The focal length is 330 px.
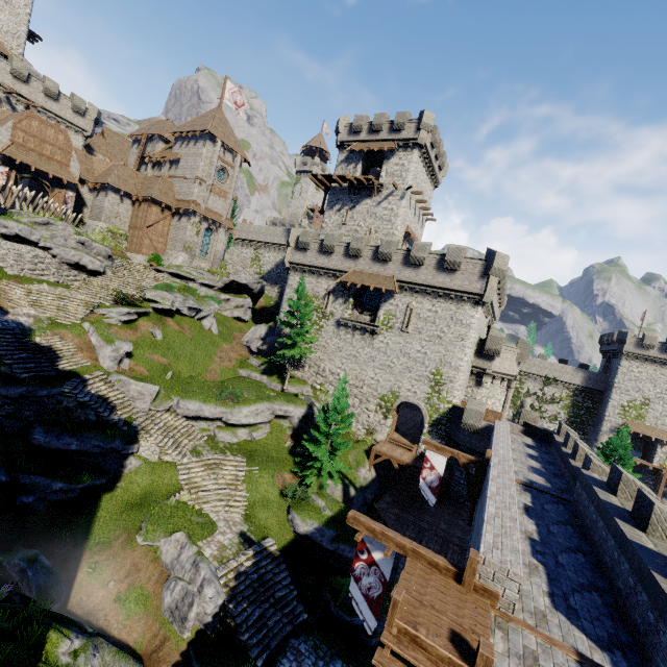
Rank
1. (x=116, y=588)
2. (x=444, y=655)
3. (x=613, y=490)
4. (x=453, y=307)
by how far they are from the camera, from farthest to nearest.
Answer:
(x=453, y=307)
(x=116, y=588)
(x=613, y=490)
(x=444, y=655)

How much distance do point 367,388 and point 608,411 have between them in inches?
1608

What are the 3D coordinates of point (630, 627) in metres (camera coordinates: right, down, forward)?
(7.28, 7.23, 8.19)

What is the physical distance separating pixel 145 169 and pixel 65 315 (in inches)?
1136

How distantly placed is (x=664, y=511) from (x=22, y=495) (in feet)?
84.2

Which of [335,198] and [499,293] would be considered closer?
[499,293]

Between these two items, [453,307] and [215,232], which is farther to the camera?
[215,232]

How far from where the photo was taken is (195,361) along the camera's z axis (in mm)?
29625

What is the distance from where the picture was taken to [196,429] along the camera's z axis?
24.6 metres

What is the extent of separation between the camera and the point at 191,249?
130ft

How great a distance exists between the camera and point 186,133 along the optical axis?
39.8 meters

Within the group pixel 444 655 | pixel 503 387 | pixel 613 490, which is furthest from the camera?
pixel 503 387

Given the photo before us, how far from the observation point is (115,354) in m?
23.1

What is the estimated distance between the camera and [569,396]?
52906 mm

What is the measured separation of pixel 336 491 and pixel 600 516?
16.6 m

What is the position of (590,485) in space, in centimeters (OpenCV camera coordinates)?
(1037, 612, 1346)

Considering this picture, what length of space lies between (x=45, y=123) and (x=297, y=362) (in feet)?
105

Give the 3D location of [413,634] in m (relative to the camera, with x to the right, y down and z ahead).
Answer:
(1.55, 5.86, 6.50)

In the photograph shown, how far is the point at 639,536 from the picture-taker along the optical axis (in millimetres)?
9680

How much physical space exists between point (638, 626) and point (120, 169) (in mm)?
50200

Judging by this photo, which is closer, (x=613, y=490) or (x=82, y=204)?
(x=613, y=490)

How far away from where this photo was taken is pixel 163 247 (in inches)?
1575

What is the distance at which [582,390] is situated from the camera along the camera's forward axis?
171ft
